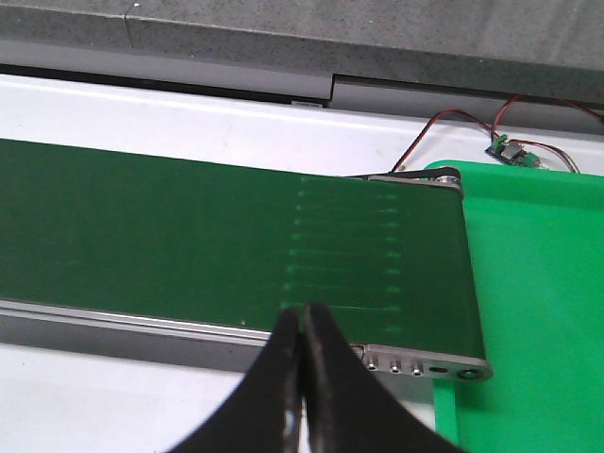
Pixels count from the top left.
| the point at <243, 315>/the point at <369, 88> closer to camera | point at <243, 315> |
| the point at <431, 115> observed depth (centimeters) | 54.6 |
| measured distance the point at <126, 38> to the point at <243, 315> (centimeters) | 35.6 |
